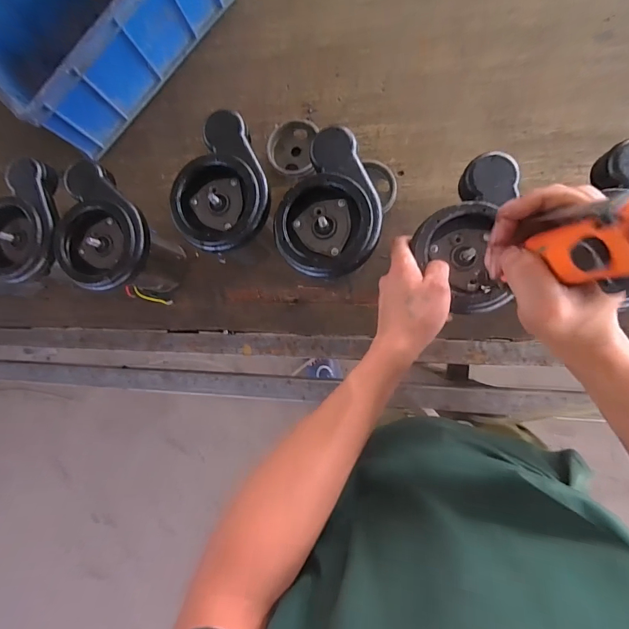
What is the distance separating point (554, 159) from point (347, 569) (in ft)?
2.008

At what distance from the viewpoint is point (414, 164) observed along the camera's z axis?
0.599 meters

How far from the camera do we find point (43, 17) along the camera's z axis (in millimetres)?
656

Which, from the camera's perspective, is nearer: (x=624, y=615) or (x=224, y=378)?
(x=624, y=615)

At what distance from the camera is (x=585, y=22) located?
1.933 ft

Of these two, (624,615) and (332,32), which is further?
(332,32)

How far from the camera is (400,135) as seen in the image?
60.5 centimetres

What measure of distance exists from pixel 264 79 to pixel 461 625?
746mm

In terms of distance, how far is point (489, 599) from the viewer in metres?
0.231

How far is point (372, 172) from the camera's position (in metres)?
0.600

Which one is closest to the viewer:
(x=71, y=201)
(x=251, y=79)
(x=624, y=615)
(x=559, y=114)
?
(x=624, y=615)

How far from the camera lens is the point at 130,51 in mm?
580

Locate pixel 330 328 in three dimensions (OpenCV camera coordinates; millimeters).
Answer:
(23, 23, 602)

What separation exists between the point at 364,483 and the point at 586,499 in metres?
0.194

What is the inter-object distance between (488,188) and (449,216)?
5.0cm

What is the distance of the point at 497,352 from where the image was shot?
0.563 metres

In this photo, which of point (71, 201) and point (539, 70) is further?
point (539, 70)

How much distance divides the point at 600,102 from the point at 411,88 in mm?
272

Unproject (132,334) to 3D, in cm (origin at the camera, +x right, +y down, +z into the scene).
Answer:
(-33.2, 3.7, 65.6)

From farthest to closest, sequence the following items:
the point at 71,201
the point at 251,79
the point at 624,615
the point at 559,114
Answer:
the point at 251,79
the point at 559,114
the point at 71,201
the point at 624,615

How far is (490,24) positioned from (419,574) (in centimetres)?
75.3

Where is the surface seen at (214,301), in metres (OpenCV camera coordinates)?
(-0.172, -0.022, 0.625)

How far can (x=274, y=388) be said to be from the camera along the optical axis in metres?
0.605
